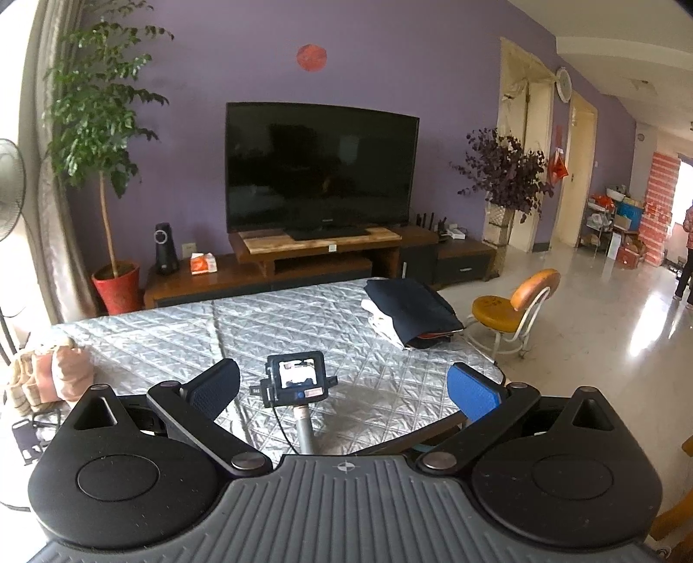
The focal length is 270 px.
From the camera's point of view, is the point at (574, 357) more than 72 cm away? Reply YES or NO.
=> YES
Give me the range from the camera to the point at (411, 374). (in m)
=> 0.667
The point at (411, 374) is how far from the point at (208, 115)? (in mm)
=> 1389
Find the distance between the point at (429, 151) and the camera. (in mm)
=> 1747
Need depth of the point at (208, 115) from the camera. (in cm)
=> 116.0
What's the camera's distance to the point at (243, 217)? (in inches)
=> 49.0
